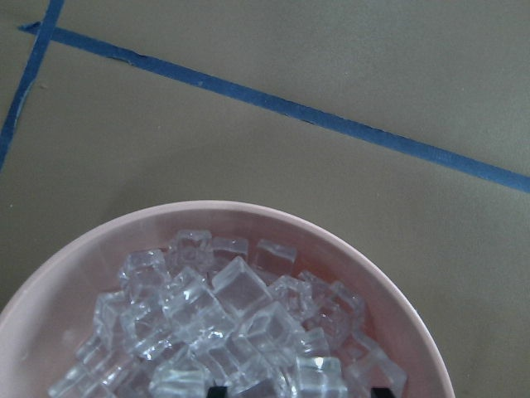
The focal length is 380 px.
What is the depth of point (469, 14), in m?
0.257
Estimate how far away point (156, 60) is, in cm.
26.1
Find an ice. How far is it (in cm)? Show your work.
Pixel: (240, 289)
Edge pixels: (223, 269), (255, 309)
Size in the image = √((255 - 223)² + (309 - 269)²) = 51 px
Actual size ≈ 2.5 cm
Depth = focal length × actual size / size in the image = 380 × 2.5 / 51 = 18.6 cm
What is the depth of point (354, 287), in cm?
19.4
